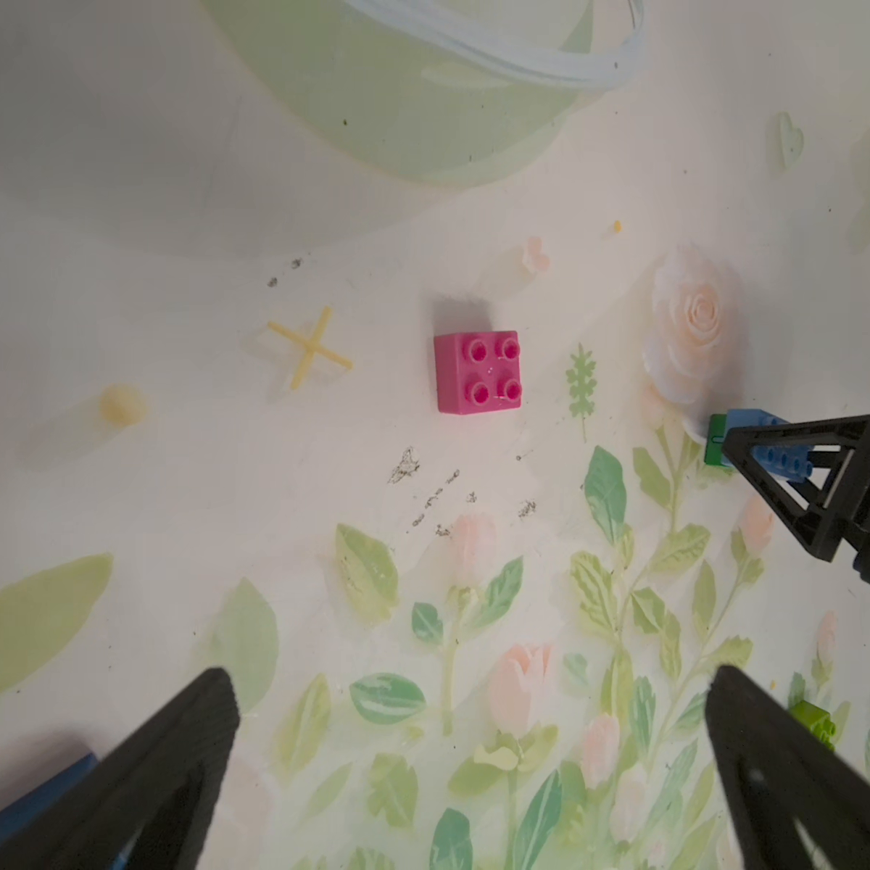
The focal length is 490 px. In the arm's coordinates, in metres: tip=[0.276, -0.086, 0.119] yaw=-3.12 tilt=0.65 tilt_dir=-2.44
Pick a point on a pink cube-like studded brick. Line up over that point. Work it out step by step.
Pink cube-like studded brick: at (478, 357)
Where the gripper would land: (331, 538)
Error right in the image: about 0.057 m
Error up in the image: about 0.066 m
Image right, in the arm's axes = (cos(yaw), sin(yaw)) = (cos(-3.12), sin(-3.12)) = (-1.000, -0.022)
Image up, in the arm's axes = (-sin(yaw), cos(yaw)) = (0.022, -1.000)
Move = error right * image right + error up * image up = 0.057 * (-1.000, -0.022) + 0.066 * (0.022, -1.000) = (-0.056, -0.067) m
New position = tip + move = (0.276, -0.086) + (-0.056, -0.067) = (0.220, -0.153) m
Distance to move = sqrt((-0.056)^2 + (-0.067)^2) = 0.087 m
Lined up before moving (within 0.02 m)? 0.087 >= 0.02, so no
